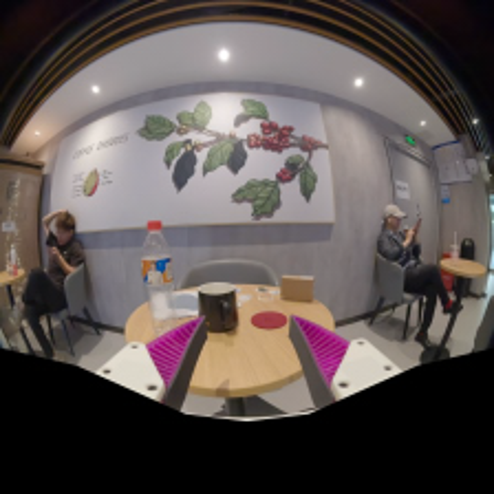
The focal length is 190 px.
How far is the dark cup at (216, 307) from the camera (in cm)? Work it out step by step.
Actual size: about 8.4 cm
Opposite edges: (199, 307), (237, 307)
Size in pixels = 237 - 199 = 38 px
Distance = focal length * actual size / size in pixels = 190 * 8.4 / 38 = 42.0 cm
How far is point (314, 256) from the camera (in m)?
1.62
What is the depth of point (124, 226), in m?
1.39
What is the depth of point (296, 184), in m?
1.51
